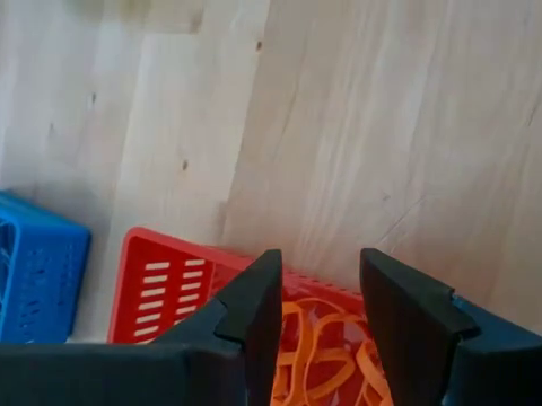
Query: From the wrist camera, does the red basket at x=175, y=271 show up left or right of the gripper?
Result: Left.
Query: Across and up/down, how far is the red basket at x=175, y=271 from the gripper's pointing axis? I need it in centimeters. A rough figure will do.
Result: Left 7 centimeters, down 5 centimeters.
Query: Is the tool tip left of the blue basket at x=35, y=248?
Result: Nope.
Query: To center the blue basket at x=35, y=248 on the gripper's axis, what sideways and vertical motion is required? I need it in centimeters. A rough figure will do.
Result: Left 16 centimeters, down 4 centimeters.
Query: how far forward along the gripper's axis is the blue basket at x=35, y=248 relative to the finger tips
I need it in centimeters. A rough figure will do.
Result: Roughly 10 centimeters.
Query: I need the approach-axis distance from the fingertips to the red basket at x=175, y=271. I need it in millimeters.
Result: Roughly 77 millimeters.
